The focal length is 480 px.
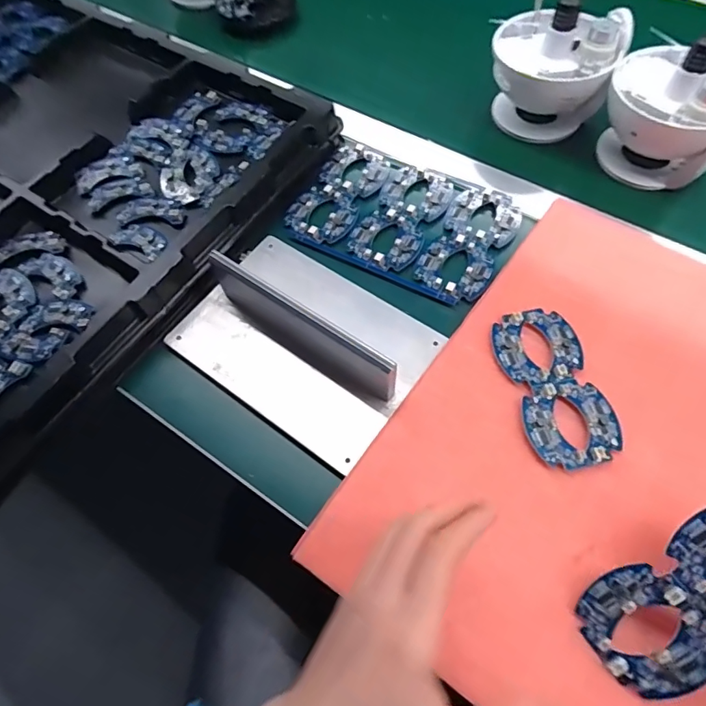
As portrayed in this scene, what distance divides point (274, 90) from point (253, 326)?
0.260 meters

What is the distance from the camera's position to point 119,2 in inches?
37.25

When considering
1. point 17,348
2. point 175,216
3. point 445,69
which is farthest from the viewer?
point 445,69

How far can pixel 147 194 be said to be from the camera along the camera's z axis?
466mm

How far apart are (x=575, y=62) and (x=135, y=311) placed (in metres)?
0.471

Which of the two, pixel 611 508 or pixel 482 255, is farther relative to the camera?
pixel 482 255

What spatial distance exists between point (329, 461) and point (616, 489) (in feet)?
0.659

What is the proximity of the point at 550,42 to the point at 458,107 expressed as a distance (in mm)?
181

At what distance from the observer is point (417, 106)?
645 mm

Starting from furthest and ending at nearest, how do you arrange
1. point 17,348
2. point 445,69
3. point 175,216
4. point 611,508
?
point 445,69, point 175,216, point 17,348, point 611,508

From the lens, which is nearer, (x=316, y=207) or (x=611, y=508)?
(x=611, y=508)

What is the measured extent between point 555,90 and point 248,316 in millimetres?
358

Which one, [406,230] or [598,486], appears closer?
[598,486]

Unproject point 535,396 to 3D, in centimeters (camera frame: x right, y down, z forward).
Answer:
(13.5, 3.2, 35.8)

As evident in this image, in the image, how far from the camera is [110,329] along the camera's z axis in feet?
1.255

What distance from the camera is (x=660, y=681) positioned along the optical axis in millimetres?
270

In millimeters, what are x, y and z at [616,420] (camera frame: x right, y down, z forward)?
(191, 49, 352)

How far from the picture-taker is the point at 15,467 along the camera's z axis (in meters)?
0.351

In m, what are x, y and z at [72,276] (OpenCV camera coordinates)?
(-0.246, -0.067, 0.421)

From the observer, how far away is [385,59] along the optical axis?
66.1 centimetres

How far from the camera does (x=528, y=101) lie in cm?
48.7

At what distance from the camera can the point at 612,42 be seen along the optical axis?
454 millimetres

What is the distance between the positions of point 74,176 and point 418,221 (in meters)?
0.342
